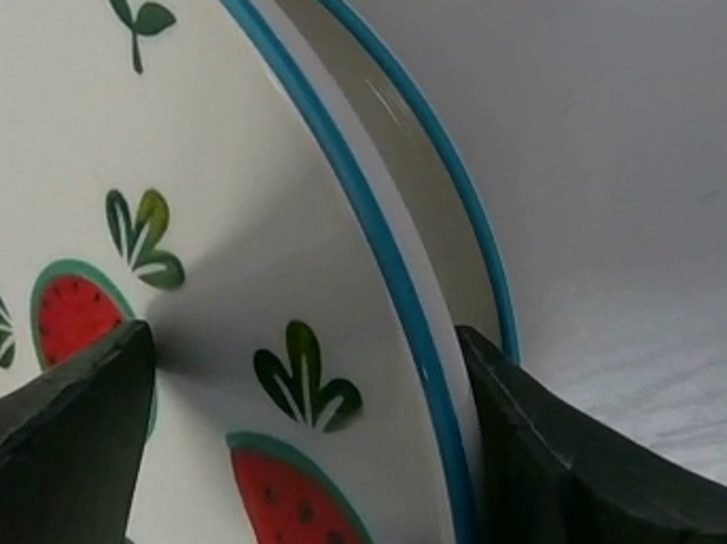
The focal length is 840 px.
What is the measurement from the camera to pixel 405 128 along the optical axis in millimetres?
156

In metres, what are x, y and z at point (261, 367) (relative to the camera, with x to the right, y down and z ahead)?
(-0.016, 0.015, 0.132)

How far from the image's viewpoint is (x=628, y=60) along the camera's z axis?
141 mm

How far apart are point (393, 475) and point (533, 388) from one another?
26 millimetres

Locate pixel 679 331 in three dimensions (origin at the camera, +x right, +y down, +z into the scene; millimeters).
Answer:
(58, 11, 156)

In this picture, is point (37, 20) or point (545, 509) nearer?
point (545, 509)

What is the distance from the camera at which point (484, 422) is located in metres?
0.11

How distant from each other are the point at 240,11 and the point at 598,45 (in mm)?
65

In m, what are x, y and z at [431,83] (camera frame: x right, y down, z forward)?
(0.012, -0.035, 0.154)

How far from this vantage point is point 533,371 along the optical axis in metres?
0.17

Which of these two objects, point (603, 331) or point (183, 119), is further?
point (603, 331)

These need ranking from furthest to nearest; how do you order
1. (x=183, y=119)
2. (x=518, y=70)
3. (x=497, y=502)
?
(x=518, y=70)
(x=183, y=119)
(x=497, y=502)

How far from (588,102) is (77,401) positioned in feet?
0.32

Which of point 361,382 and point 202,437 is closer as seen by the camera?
point 361,382

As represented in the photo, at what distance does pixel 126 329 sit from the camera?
0.450ft

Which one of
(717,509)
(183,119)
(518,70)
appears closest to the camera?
(717,509)

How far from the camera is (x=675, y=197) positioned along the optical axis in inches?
5.80

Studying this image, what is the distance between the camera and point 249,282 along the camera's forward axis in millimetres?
128

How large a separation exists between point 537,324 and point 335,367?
0.06 metres

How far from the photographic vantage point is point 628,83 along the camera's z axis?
5.62 inches

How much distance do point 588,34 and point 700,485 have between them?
0.09 m

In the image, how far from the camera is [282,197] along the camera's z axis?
119mm

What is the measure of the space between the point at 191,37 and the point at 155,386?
0.210 ft
